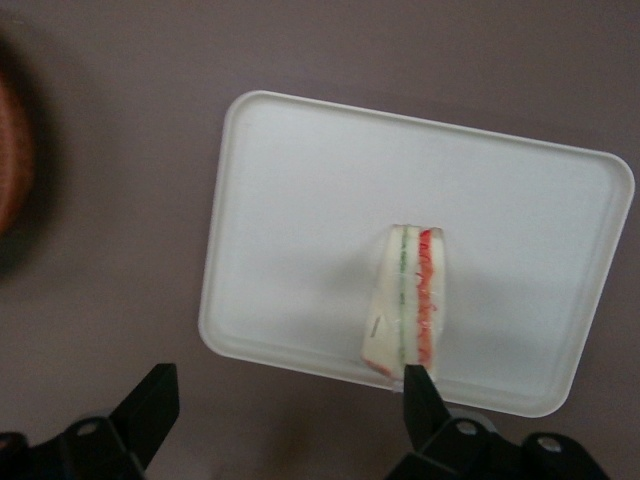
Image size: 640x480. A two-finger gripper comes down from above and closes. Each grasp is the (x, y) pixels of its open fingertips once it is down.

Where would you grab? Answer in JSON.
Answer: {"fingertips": [[361, 306], [452, 313]]}

